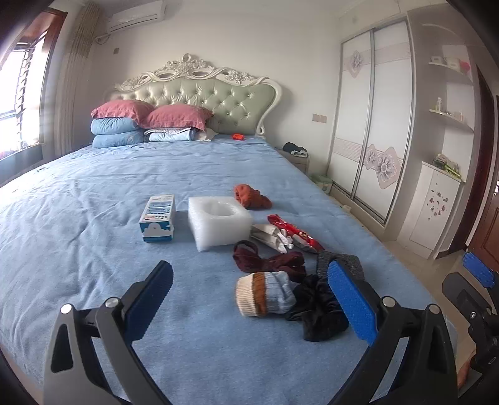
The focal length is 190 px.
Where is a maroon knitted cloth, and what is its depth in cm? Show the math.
Location: (246, 258)
Edges: (233, 253), (305, 269)
Span in pixels = sqrt((305 - 233)^2 + (269 - 253)^2) = 74 px
Actual span ≈ 9.8 cm
Distance = focal length * actual span / span in pixels = 190 * 9.8 / 74 = 25.2 cm
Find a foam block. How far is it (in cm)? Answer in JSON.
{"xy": [219, 221], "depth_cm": 26.4}
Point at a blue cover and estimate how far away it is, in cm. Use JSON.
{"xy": [231, 364], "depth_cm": 12.5}
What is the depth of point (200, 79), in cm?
165.9
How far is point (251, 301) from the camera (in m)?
0.173
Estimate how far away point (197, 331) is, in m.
0.155
